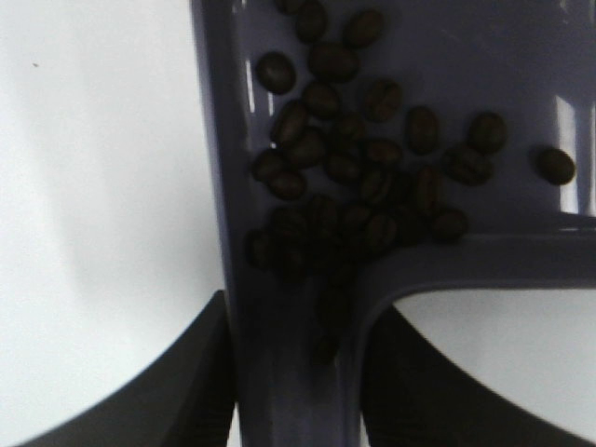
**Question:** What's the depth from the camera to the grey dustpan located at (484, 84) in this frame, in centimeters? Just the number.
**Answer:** 10.3

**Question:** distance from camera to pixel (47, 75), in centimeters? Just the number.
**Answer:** 11.4

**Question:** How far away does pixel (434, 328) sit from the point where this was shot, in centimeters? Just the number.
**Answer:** 12.6

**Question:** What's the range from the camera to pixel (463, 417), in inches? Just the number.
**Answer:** 2.6

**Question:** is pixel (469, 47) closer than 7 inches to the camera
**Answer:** Yep.

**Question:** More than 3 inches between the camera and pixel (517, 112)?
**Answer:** Yep.

